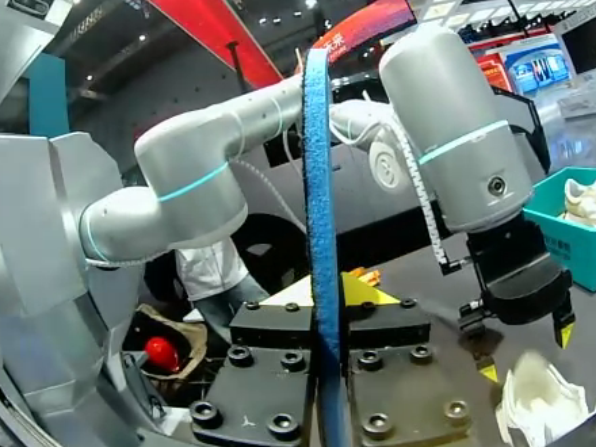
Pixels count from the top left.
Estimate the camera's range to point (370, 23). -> 554.5 centimeters
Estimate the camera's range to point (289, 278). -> 286.5 centimeters
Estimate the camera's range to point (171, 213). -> 36.6 centimeters
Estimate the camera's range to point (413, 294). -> 72.3 centimeters
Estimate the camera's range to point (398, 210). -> 255.2 centimeters
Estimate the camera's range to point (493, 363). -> 36.3 centimeters
